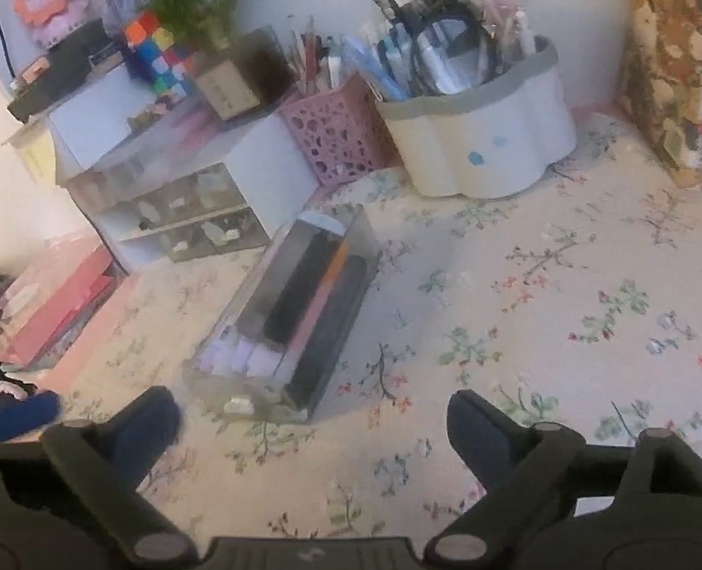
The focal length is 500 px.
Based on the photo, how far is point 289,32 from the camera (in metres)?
0.472

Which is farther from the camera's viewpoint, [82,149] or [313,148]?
[313,148]

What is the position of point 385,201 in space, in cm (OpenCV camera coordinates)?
(3.0, -7.2, 43.9)

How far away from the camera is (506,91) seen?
0.317m

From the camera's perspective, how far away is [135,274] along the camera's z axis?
57.2 centimetres

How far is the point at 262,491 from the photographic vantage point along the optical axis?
25.5cm

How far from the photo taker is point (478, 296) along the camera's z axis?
302 mm

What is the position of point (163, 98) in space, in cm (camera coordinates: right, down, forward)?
(-18.6, -18.9, 46.4)

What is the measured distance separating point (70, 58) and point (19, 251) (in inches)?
27.68

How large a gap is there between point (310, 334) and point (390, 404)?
61 millimetres

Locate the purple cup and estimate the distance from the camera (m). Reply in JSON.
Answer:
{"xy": [336, 131], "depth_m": 0.472}

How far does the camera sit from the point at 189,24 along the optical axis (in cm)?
42.2

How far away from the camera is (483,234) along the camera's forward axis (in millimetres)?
345

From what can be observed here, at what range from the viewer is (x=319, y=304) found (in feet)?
0.988

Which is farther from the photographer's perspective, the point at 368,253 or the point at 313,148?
the point at 313,148

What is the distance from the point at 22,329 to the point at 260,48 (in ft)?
1.707

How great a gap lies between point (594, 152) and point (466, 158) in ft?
0.353

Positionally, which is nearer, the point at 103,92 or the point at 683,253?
the point at 683,253
